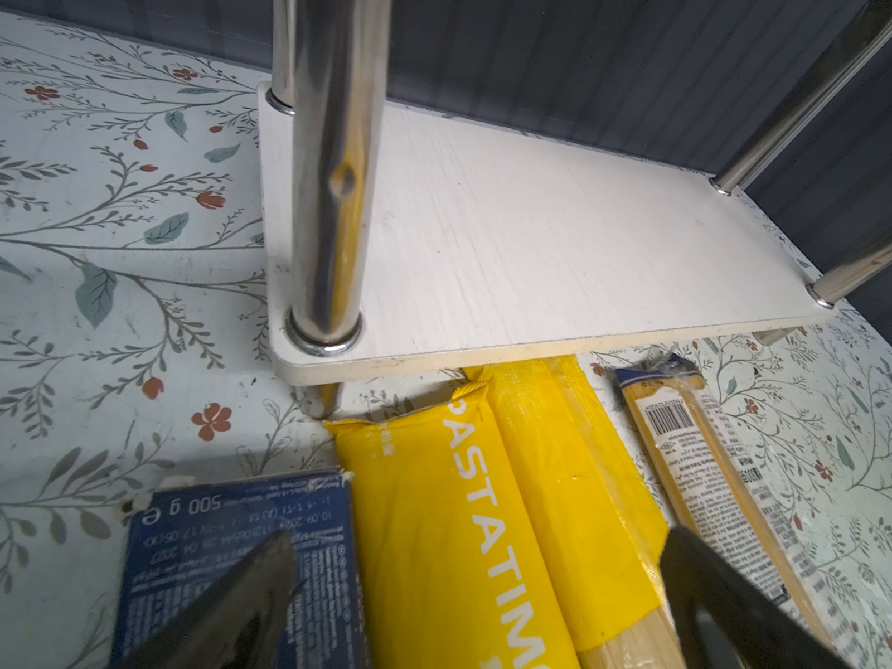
left or right from the gripper to the box near (200, 526)	left
wrist frame vert delta from the gripper axis to the yellow spaghetti bag near (457, 588)	down: 68 mm
hand lateral shift for the yellow spaghetti bag near (457, 588)	left: 8 mm
the yellow spaghetti bag near (457, 588) approach depth from the jaw tips	30 mm
